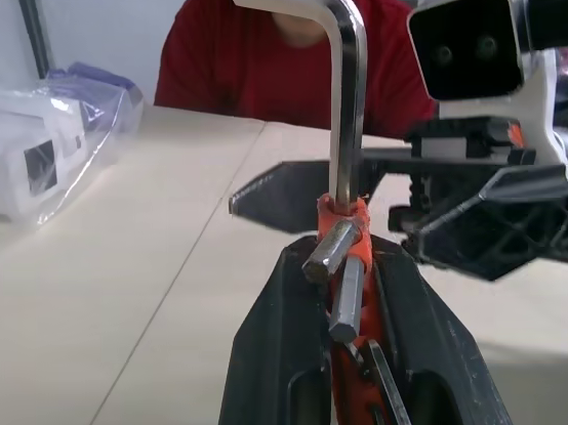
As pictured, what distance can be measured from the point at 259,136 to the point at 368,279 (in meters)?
0.579

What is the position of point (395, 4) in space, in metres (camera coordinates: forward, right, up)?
(0.638, 0.178, 0.333)

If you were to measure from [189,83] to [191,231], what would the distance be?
408 mm

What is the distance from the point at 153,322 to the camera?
293 mm

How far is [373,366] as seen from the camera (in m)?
0.062

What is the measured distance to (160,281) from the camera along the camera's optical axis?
12.97 inches

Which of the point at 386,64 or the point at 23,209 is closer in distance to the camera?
the point at 23,209

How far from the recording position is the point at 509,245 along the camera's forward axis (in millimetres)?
118

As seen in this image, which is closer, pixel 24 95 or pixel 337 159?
pixel 337 159

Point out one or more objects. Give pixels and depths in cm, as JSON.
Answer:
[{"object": "hex key holder", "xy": [364, 249], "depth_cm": 7.6}]

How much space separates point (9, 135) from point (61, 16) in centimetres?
64.2

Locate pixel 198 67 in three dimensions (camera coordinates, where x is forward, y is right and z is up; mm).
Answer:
(695, -145, 249)

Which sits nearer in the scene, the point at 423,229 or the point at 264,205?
the point at 423,229

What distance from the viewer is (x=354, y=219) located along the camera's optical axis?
0.266 feet

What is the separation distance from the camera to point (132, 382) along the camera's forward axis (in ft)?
0.825

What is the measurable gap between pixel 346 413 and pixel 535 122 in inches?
5.61

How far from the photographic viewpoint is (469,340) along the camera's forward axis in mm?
64

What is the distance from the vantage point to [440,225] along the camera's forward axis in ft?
0.315
